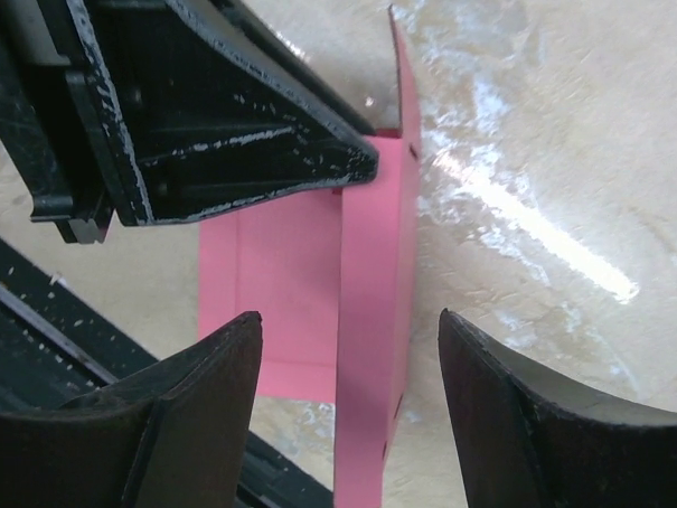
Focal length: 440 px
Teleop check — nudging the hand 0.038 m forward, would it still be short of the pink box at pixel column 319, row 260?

Yes

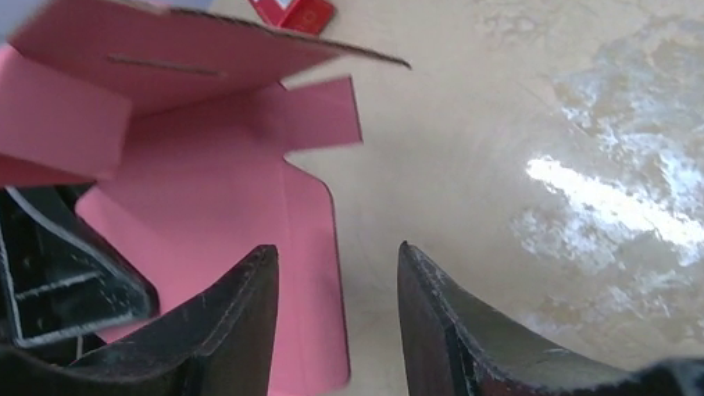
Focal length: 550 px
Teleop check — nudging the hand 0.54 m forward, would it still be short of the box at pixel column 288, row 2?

No

